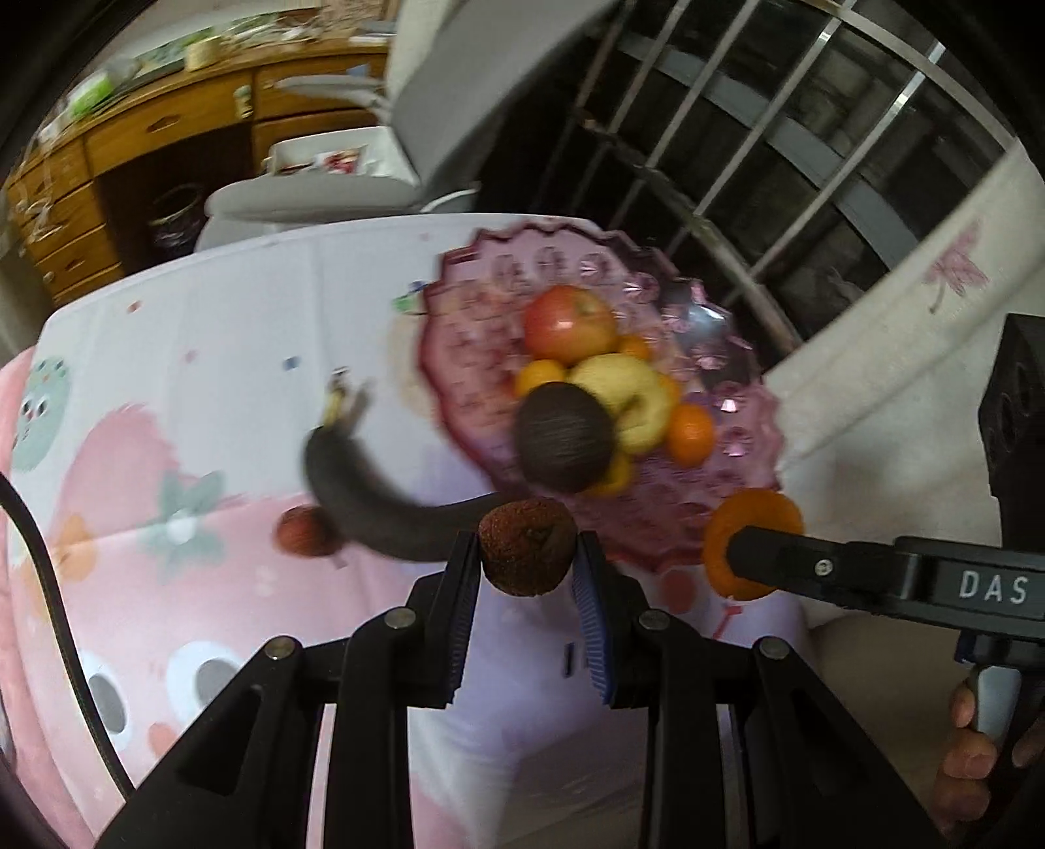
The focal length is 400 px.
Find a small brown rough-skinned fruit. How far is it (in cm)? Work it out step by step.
Location: (526, 546)
Edges: (523, 499), (537, 596)
Span in pixels = √((537 - 523)² + (596 - 499)²) = 98 px
Actual span ≈ 2.9 cm
Depth = focal length × actual span / span in pixels = 400 × 2.9 / 98 = 11.8 cm
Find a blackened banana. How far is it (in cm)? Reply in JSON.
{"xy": [366, 484], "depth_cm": 21.2}
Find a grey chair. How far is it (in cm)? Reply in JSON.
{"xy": [418, 118], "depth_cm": 49.9}
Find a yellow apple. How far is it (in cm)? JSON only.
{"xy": [624, 399], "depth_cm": 23.6}
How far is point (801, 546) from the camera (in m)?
0.10
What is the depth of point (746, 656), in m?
0.07
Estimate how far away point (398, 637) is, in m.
0.07
